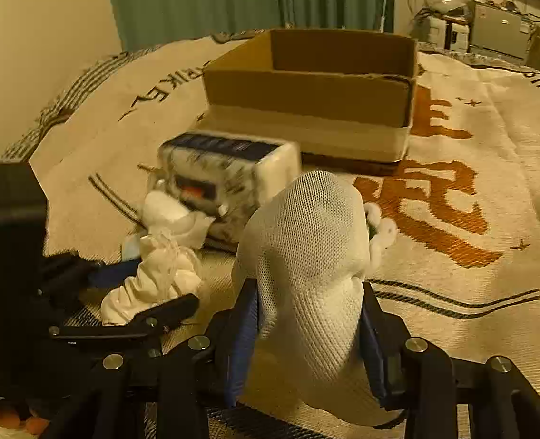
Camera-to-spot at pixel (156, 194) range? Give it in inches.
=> roughly 9.3 inches
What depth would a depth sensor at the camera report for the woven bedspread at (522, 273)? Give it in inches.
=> roughly 6.5 inches
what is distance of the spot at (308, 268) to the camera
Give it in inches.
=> roughly 4.1 inches
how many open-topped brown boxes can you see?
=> one
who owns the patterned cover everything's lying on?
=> can't tell from a photo
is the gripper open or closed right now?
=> it's closed around a pale, soft-looking bundle.
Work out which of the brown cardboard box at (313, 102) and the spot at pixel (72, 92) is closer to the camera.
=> the brown cardboard box at (313, 102)
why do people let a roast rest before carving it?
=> resting helps the meat hold on to its juices when you cut it.
